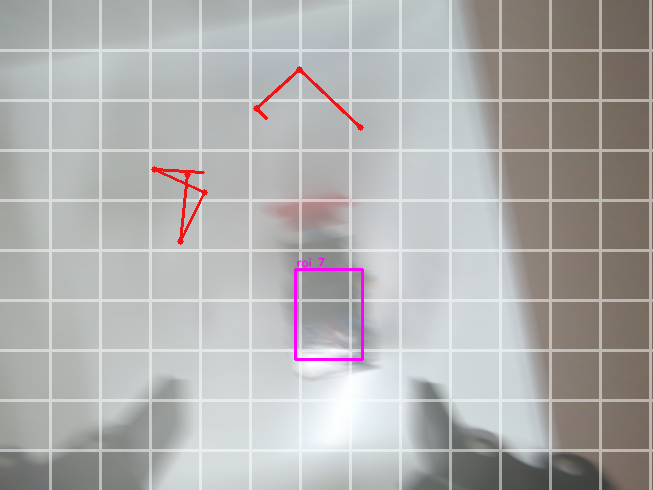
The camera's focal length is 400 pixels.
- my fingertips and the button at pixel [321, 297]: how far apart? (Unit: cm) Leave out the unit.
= 3.9
